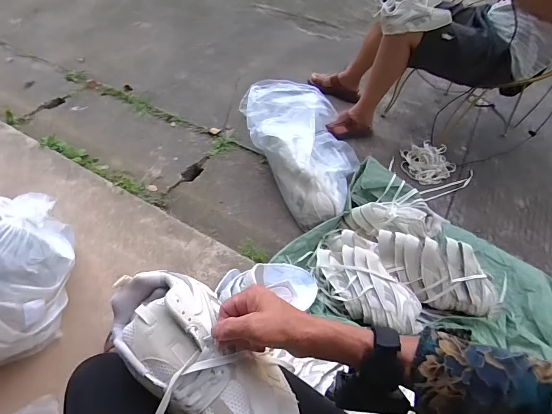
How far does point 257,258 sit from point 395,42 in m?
0.773

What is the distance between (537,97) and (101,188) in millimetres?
1390

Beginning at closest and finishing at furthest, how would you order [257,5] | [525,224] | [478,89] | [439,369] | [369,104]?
[439,369]
[525,224]
[478,89]
[369,104]
[257,5]

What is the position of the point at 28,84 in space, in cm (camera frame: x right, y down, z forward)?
(-111.1, -54.9, 146.8)

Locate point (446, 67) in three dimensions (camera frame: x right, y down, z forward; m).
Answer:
(0.508, -0.420, 1.055)

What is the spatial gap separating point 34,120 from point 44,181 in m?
0.407

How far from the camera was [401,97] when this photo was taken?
1.414m

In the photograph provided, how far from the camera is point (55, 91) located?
1.453 meters

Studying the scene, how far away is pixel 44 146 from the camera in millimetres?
1185

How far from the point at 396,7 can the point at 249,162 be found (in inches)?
25.94

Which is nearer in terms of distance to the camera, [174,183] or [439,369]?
[439,369]

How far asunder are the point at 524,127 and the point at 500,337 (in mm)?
688

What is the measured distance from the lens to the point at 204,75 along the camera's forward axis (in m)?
1.503

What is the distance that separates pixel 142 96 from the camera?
1.453 meters

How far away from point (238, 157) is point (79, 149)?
0.577 meters

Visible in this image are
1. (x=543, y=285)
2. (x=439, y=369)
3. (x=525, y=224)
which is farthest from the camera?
(x=525, y=224)

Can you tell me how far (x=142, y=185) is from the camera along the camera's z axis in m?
1.125

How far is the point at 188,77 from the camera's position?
1.503 m

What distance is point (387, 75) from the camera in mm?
1126

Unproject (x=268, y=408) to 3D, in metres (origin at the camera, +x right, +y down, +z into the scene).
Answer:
(-0.008, 0.208, 0.354)

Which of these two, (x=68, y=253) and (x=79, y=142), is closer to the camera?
(x=68, y=253)

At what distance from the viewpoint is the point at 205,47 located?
1.721 m

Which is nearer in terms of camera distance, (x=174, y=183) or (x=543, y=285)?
(x=543, y=285)
